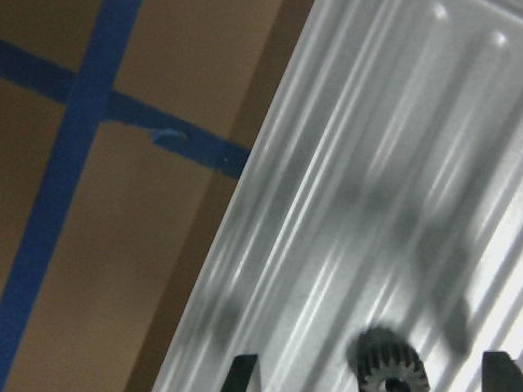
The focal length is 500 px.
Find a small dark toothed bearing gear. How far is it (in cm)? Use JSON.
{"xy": [391, 375], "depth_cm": 14.9}
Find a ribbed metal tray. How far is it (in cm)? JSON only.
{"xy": [455, 186], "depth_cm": 15.0}
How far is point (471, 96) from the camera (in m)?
0.14
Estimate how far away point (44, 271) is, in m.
0.15
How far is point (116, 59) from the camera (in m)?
0.14
